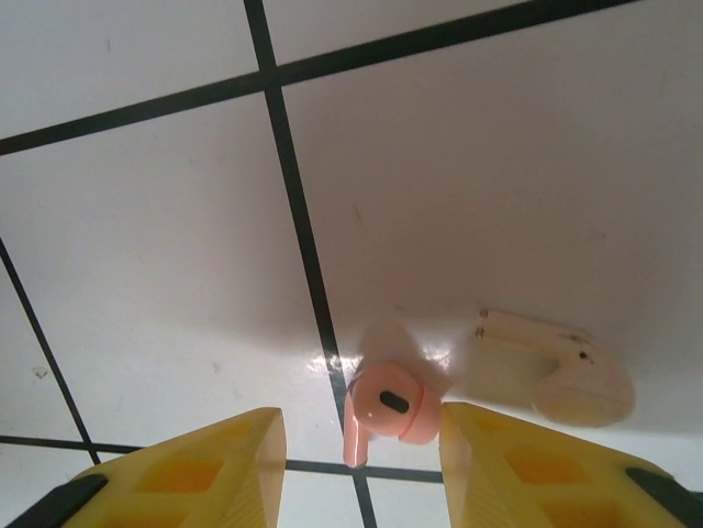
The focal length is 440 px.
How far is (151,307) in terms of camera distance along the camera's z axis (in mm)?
119

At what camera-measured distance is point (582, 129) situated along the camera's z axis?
75 millimetres

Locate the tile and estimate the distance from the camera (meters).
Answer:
[495, 165], 0.081 meters

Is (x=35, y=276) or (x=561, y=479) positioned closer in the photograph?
(x=561, y=479)

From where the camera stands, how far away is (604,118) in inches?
2.88

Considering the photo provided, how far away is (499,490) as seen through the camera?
0.059 m

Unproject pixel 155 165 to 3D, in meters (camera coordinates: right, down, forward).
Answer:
(-0.047, -0.024, 0.103)

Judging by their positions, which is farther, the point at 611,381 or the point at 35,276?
the point at 35,276

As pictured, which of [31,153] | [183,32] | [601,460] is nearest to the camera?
[601,460]

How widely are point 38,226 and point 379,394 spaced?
0.346 ft

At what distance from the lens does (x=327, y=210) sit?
0.094m

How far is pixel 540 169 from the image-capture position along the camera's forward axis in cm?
7.9

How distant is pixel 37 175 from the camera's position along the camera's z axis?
115mm

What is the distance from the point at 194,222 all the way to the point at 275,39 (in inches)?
1.80

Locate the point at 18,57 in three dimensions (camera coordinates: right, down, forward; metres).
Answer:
(-0.080, -0.051, 0.103)

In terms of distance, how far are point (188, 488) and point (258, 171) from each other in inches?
2.48

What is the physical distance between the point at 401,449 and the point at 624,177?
80mm

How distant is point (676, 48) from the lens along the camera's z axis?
67 millimetres
